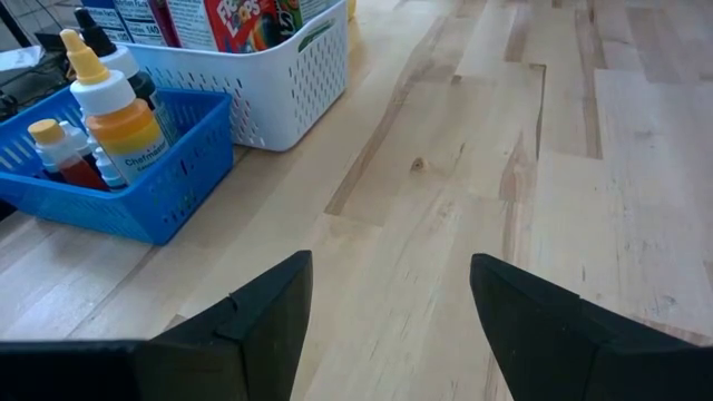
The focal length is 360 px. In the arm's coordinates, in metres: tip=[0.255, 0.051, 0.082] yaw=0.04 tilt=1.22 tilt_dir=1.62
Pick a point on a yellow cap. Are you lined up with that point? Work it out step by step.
Yellow cap: pixel (93, 72)
Spot straight below the gripper: (390, 385)
Offset right in the image ≈ -0.150 m
Offset up in the image ≈ 0.119 m
Image right, in the arm's axes = (cos(yaw), sin(yaw)) = (cos(0.04), sin(0.04)) = (0.999, 0.040)
Image up, in the arm's axes = (-sin(yaw), cos(yaw)) = (-0.040, 0.999)
Move = offset right × image right + offset up × image up = -0.150 × (0.999, 0.040) + 0.119 × (-0.040, 0.999) = (-0.155, 0.113) m
Goal = tip + move = (0.255, 0.051) + (-0.155, 0.113) = (0.100, 0.164) m
Length of the move = √((-0.155)² + 0.113²) = 0.192 m
Lined up (within 0.02 m)? 0.192 ≥ 0.02, so no
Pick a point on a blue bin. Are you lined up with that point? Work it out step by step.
Blue bin: pixel (142, 213)
Spot straight below the gripper: (390, 385)
Offset right in the image ≈ -0.138 m
Offset up in the image ≈ 0.084 m
Image right, in the arm's axes = (cos(yaw), sin(yaw)) = (cos(0.04), sin(0.04)) = (0.999, 0.040)
Image up, in the arm's axes = (-sin(yaw), cos(yaw)) = (-0.040, 0.999)
Move = offset right × image right + offset up × image up = -0.138 × (0.999, 0.040) + 0.084 × (-0.040, 0.999) = (-0.141, 0.078) m
Goal = tip + move = (0.255, 0.051) + (-0.141, 0.078) = (0.114, 0.129) m
Length of the move = √((-0.141)² + 0.078²) = 0.161 m
Lined up (within 0.02 m)? 0.161 ≥ 0.02, so no
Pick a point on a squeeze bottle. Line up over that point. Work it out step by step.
Squeeze bottle: pixel (123, 126)
Spot straight below the gripper: (390, 385)
Offset right in the image ≈ -0.145 m
Offset up in the image ≈ 0.113 m
Image right, in the arm's axes = (cos(yaw), sin(yaw)) = (cos(0.04), sin(0.04)) = (0.999, 0.040)
Image up, in the arm's axes = (-sin(yaw), cos(yaw)) = (-0.040, 0.999)
Move = offset right × image right + offset up × image up = -0.145 × (0.999, 0.040) + 0.113 × (-0.040, 0.999) = (-0.149, 0.107) m
Goal = tip + move = (0.255, 0.051) + (-0.149, 0.107) = (0.106, 0.158) m
Length of the move = √((-0.149)² + 0.107²) = 0.183 m
Already lined up (within 0.02 m)? 0.183 ≥ 0.02, so no
